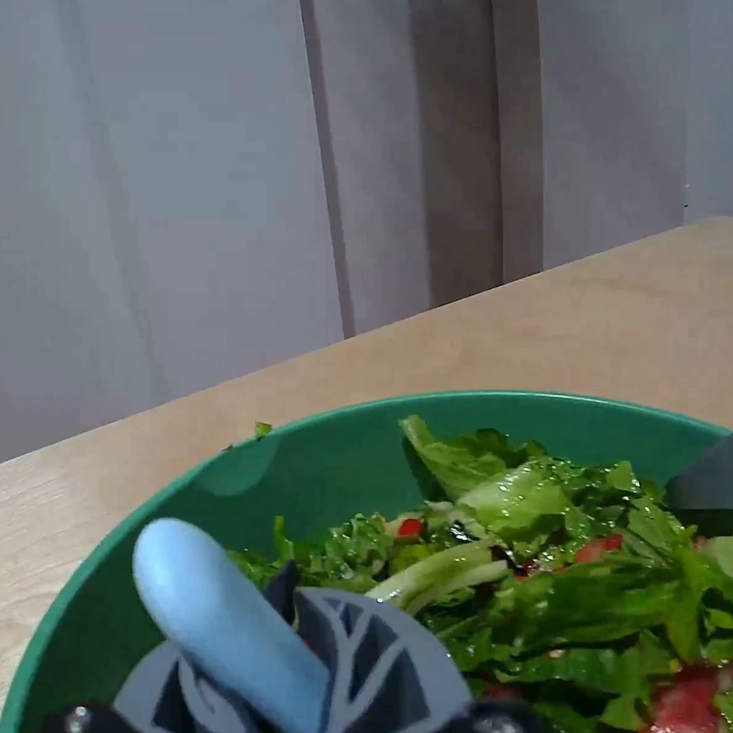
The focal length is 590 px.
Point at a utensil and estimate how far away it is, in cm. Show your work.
Pixel: (236, 622)
Edge pixels: (193, 665), (267, 599)
Apparent size = sqrt((267 - 193)^2 + (665 - 599)^2) = 99 px
True size ≈ 1.6 cm
Depth = focal length * true size / apparent size = 590 * 1.6 / 99 = 9.5 cm
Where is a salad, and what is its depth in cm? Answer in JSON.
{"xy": [660, 643], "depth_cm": 13.8}
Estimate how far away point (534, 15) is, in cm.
160.2
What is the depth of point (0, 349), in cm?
140.5
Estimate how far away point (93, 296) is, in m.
1.459
